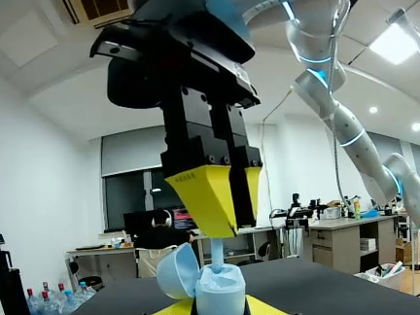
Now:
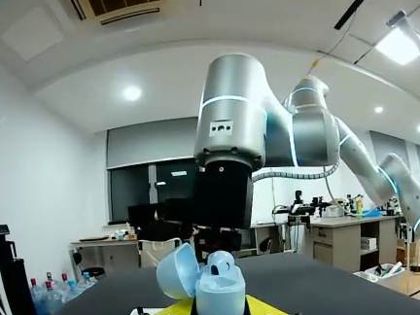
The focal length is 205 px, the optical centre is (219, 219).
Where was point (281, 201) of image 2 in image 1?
[278, 205]
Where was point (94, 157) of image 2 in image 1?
[89, 165]
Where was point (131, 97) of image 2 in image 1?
hidden
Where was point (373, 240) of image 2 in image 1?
[372, 241]
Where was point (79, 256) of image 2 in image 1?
[75, 265]
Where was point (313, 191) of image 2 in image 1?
[311, 193]
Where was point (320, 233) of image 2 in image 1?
[319, 236]
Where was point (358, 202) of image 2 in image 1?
[355, 203]
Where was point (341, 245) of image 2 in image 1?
[341, 247]
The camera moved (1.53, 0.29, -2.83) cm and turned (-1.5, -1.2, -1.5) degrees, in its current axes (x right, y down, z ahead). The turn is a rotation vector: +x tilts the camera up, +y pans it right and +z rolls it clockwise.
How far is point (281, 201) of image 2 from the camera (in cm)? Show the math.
Same point in image 1: (278, 205)
Lens distortion: small
With the camera's turn undone = (278, 205) rotated by (1.5, 1.2, 1.5) degrees = (283, 201)
Shift in x = 283 - 281 = 2 px, too small to triangulate
Depth by eye ≈ 294.7 cm
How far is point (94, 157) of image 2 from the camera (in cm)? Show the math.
Same point in image 1: (89, 165)
Lens distortion: too large to triangulate
Depth by eye ≈ 279.8 cm
